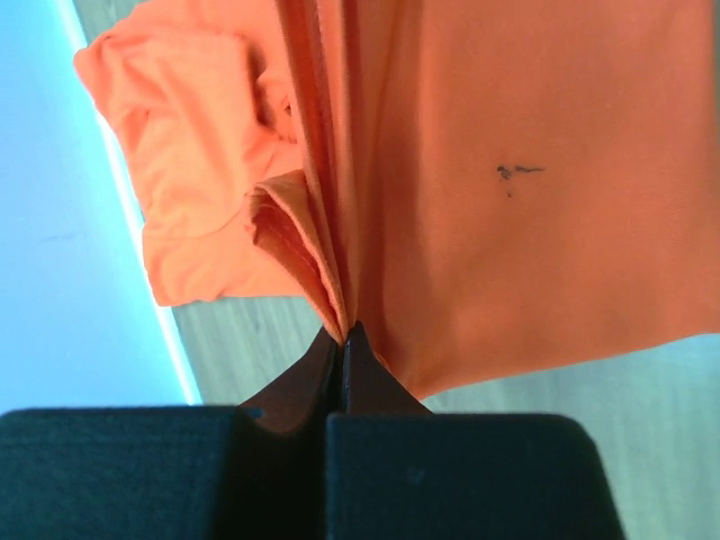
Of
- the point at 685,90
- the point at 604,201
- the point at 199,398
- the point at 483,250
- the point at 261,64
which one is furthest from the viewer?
the point at 199,398

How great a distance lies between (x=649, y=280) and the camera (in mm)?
172

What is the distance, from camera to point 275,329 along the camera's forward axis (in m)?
0.346

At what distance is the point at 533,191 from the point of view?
0.181 m

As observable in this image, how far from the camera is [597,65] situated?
0.521ft

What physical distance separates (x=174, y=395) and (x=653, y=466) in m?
0.427

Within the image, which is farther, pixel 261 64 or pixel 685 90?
pixel 261 64

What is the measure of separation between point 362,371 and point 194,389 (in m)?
0.399

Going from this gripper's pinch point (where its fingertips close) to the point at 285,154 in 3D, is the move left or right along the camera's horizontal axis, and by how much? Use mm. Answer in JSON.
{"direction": "left", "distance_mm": 41}

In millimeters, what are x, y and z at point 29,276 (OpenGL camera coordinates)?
(-303, 0, -395)

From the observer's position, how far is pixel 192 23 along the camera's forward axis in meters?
0.287

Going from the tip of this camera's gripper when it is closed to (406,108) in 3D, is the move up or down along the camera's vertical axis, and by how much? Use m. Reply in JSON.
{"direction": "up", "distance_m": 0.085}

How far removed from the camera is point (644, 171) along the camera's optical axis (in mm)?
163

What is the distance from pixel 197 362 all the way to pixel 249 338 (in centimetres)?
9.7

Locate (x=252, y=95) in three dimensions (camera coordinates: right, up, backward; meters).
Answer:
(-0.067, 0.110, -0.265)

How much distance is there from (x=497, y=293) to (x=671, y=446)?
3.97 inches

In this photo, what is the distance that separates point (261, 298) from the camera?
342mm

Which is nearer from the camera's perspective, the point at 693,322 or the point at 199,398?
the point at 693,322

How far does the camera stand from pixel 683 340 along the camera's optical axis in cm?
17.6

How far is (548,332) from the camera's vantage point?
195mm

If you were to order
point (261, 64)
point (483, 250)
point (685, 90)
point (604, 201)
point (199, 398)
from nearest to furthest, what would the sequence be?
point (685, 90) → point (604, 201) → point (483, 250) → point (261, 64) → point (199, 398)

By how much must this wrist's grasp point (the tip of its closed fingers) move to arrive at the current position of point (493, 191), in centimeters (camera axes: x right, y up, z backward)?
(6.1, 5.2, -3.5)

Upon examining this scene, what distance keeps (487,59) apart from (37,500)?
18.7 cm

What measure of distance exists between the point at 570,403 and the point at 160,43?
34.0 cm

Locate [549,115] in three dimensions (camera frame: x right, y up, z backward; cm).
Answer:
(7.3, 6.3, -17.0)

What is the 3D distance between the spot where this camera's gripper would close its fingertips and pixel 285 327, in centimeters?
19.6

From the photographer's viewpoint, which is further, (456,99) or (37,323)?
(37,323)
